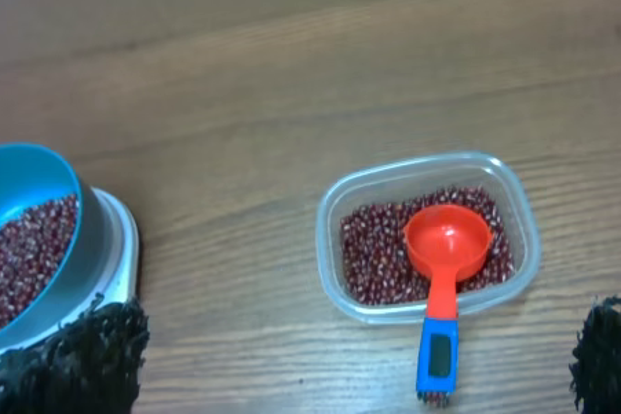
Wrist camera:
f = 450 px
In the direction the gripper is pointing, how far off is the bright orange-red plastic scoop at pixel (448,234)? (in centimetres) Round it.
24 centimetres

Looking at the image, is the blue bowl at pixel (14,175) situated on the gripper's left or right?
left

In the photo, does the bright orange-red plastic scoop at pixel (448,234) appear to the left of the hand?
no

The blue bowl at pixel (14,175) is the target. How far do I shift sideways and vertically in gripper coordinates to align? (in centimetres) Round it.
32 centimetres to the left, then 10 centimetres down

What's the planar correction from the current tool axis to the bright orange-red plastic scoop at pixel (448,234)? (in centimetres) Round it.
7 centimetres to the right, then 13 centimetres down

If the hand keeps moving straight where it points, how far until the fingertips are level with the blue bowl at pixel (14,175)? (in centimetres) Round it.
28 centimetres

